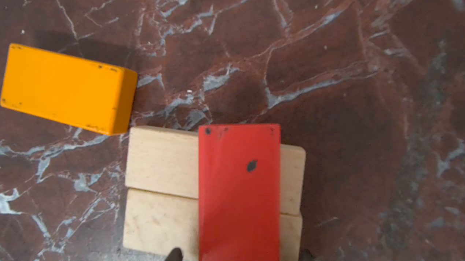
1. What is the maximum extent of the orange block at (65, 89)?
A. 93 mm B. 60 mm C. 145 mm D. 227 mm
B
2. Give me the range from the camera to the orange block at (65, 89).
A. 239 mm B. 53 mm C. 112 mm
C
3. Could a parallel gripper set to 40 mm close around the orange block at (65, 89)?
A. No B. Yes
B
4. How far into the scene is the red block at (239, 201), counting from the camera?
A. 42 mm B. 87 mm C. 10 mm D. 20 mm
B
